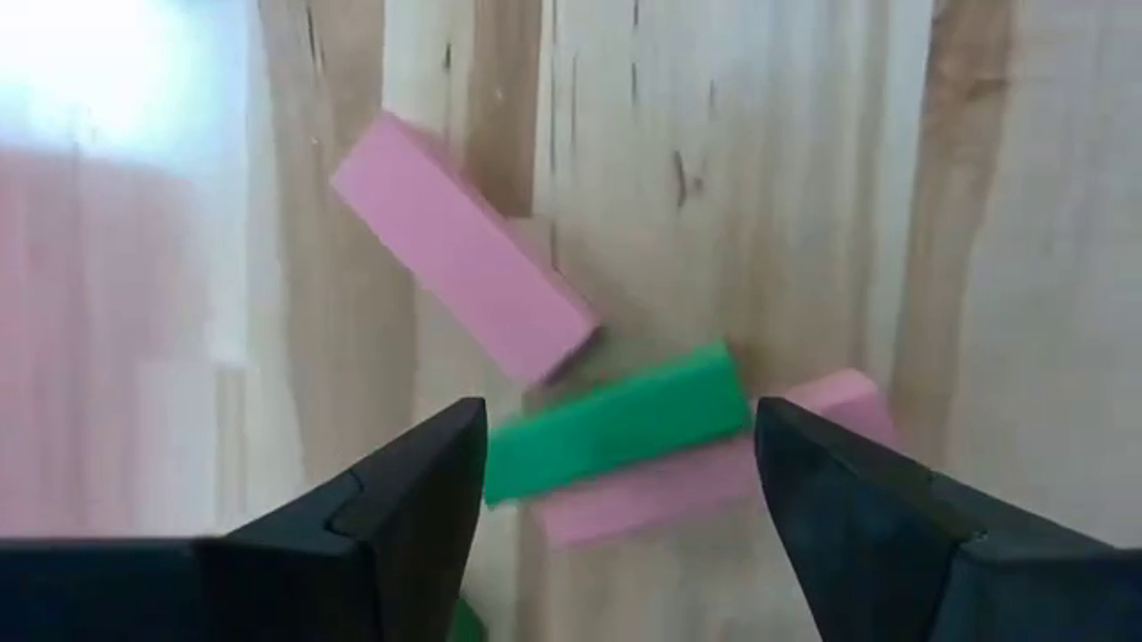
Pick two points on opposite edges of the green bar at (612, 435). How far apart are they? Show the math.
Real size ≈ 1.7 cm
Endpoints: (596, 388), (623, 467)
Apparent size = sqrt((623 - 596)^2 + (467 - 388)^2) = 83 px
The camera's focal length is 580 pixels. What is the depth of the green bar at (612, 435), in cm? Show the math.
Depth = focal length * real size / apparent size = 580 * 1.7 / 83 = 11.9 cm
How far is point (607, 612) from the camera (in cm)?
15.0
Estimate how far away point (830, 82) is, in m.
0.127
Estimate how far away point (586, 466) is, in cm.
11.7
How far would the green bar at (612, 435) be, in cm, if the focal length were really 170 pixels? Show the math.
Depth = focal length * real size / apparent size = 170 * 1.7 / 83 = 3.5 cm
